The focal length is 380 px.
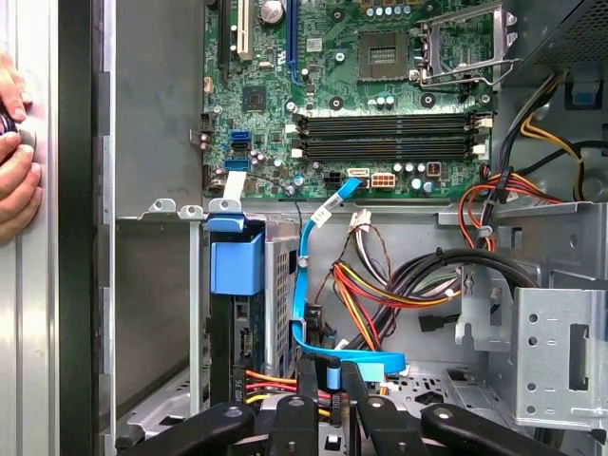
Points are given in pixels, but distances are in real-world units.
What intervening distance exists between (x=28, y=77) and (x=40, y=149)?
76mm

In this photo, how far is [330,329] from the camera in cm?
33.0

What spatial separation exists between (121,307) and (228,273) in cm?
8.8

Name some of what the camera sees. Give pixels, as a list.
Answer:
- blue cable (301,286)

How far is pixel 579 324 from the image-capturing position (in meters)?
0.159

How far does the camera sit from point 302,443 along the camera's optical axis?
8.8 cm

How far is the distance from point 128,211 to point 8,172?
212 mm

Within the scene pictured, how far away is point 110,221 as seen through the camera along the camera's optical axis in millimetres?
189

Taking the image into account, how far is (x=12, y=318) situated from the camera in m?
0.392

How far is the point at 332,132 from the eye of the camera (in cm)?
31.1

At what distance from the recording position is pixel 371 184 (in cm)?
30.5

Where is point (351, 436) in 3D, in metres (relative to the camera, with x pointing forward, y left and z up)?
(0.108, -0.014, -0.059)

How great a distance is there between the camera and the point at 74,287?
185 millimetres

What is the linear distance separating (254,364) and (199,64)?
0.269m

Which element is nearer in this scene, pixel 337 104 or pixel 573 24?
pixel 573 24

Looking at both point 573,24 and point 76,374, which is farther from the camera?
point 573,24

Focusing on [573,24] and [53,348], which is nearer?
[573,24]

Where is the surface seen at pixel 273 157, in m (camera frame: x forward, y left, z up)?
(0.327, 0.027, 0.066)
